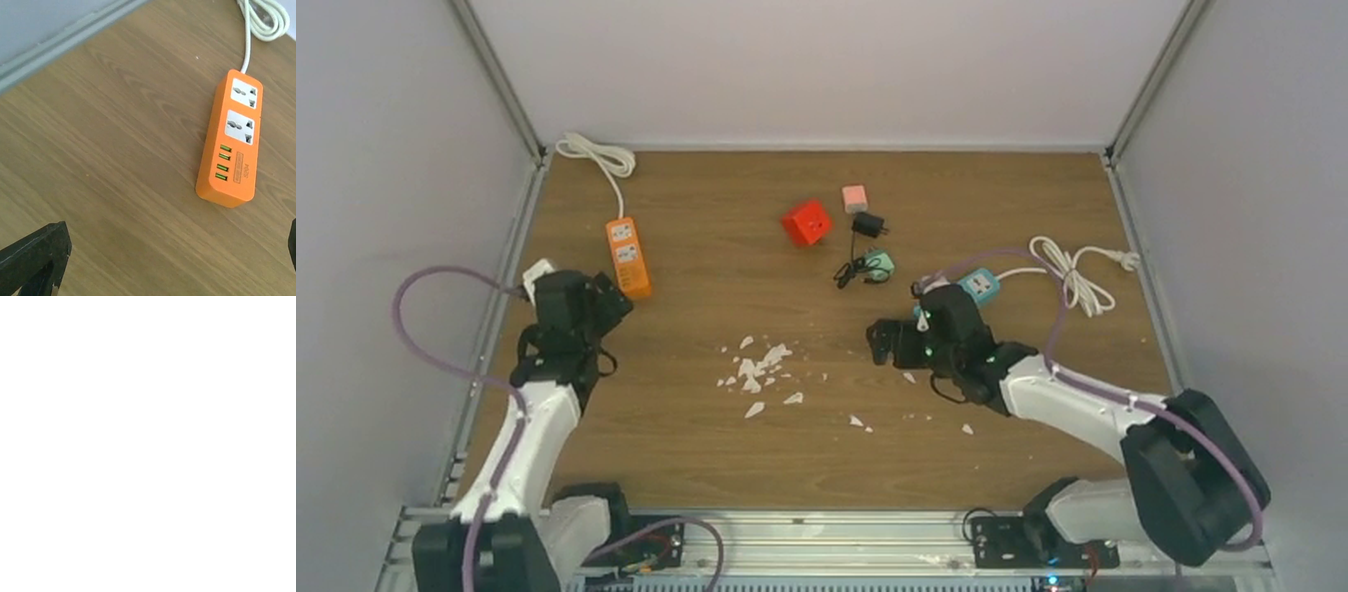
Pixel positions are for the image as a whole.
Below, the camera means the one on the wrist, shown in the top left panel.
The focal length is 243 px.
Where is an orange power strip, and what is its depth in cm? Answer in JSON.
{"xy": [230, 138], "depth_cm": 24.7}
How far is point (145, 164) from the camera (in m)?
0.24
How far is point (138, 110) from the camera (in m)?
0.26
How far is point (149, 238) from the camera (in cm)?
21.4
